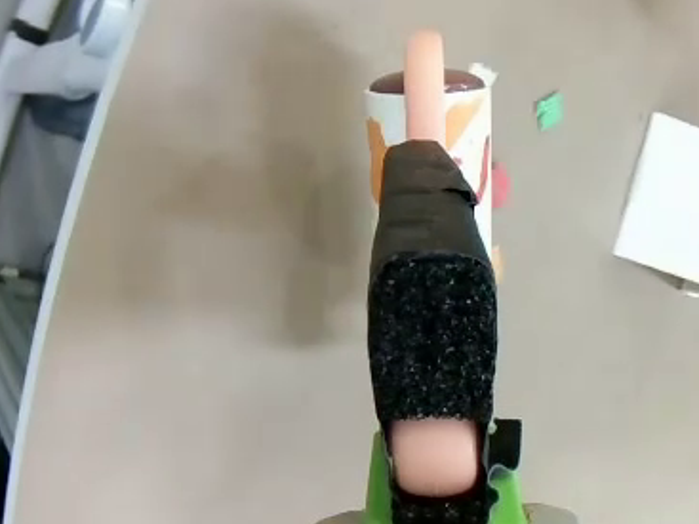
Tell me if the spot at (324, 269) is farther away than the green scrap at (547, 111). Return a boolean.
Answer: False
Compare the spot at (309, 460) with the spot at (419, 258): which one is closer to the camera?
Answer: spot at (419, 258)
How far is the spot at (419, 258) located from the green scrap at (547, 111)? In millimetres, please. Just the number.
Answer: 296
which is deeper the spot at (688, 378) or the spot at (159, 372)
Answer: spot at (688, 378)
